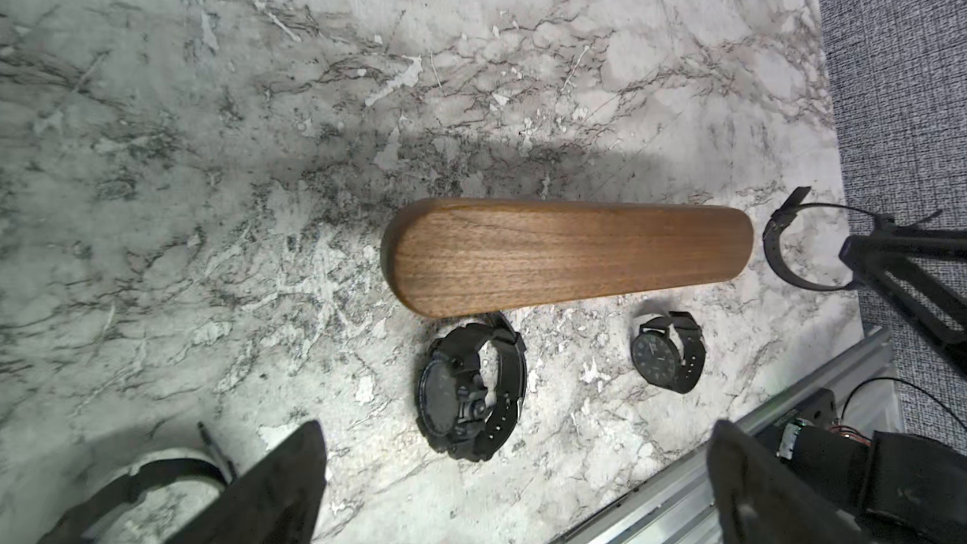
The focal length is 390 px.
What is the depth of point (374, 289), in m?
0.23
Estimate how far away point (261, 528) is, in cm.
7.2
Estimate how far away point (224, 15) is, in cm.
19.8
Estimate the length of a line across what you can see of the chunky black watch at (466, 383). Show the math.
Physical size ≈ 6.7 cm
Edges: (421, 370), (522, 399)
Size in the image = √((522 - 421)² + (399 - 370)²) = 105 px
